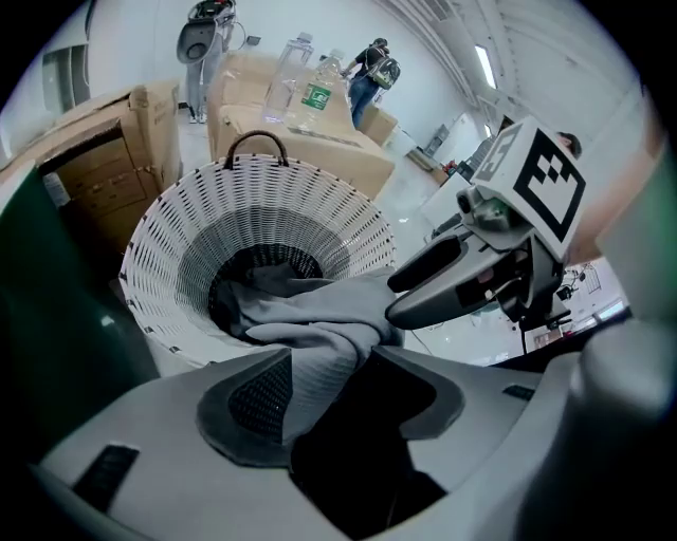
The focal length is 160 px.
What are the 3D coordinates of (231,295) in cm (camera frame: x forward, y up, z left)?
(36.4, -6.5, 26.4)

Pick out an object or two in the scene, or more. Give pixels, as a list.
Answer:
- cloth (306, 318)

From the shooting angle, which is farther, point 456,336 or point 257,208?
point 456,336

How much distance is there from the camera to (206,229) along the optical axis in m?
0.291

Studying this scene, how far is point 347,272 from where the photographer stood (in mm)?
402

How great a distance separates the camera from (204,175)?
0.210m

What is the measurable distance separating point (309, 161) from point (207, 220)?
26.8 cm

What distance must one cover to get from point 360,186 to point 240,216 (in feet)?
1.279

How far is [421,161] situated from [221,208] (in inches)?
183.01

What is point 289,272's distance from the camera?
22.03 inches

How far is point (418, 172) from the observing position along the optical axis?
2893 millimetres

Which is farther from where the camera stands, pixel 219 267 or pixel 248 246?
pixel 248 246

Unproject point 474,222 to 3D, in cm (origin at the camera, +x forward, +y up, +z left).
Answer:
(11.6, 4.4, -12.9)

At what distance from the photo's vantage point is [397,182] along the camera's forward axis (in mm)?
1915

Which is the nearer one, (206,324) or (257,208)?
(206,324)

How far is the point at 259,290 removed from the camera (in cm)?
42.9

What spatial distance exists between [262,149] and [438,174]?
4603 millimetres

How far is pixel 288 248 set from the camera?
1.707 ft
